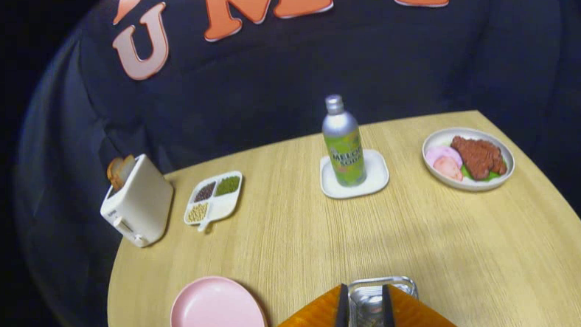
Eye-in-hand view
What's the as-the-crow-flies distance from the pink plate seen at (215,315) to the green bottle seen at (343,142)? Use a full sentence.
From the pink plate seen at (215,315) to the green bottle seen at (343,142) it is 39.8 centimetres.
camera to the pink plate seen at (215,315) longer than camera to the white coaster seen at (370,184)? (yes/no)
no
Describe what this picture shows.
A wooden table in front of a dark cloth backdrop holds a toaster with bread, a divided dish, a soda bottle, a plate of food, a pink plate and a metal tray, with a gripper at the bottom edge.
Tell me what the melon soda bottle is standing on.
A small white dish
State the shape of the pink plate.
Round
